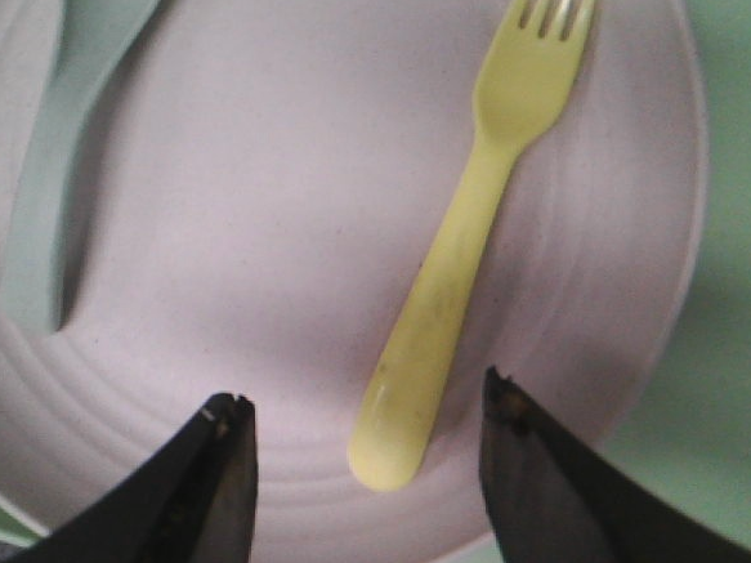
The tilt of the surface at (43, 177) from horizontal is 13 deg.
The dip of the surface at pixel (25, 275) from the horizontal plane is 14 deg.
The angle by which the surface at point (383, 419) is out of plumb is 70 deg.
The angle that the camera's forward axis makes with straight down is 6 deg.
